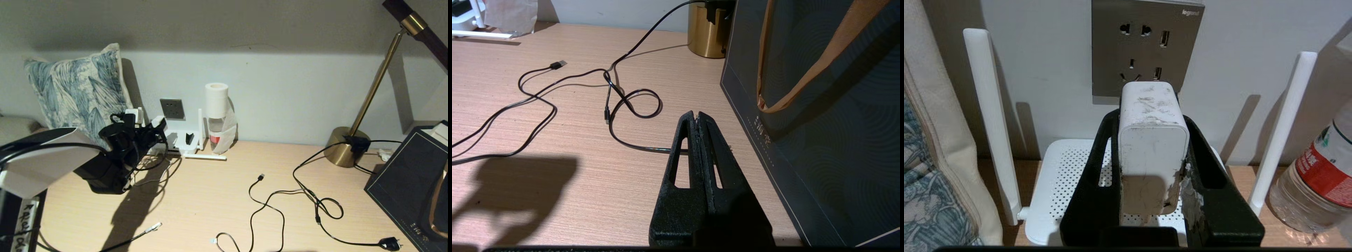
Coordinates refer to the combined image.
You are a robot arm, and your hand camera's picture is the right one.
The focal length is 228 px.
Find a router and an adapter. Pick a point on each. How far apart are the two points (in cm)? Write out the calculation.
Router: pixel (1062, 182), depth: about 22.2 cm
Adapter: pixel (1152, 147), depth: about 9.5 cm
Difference across the image: about 8.7 cm
Depth difference = 22.2 - 9.5 = 12.7 cm
Distance = sqrt(difference across the image^2 + depth difference^2) = sqrt(8.7^2 + 12.7^2) = 15.4 cm
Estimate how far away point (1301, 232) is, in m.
0.219
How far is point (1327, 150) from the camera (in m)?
0.189
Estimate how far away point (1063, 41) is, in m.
0.195
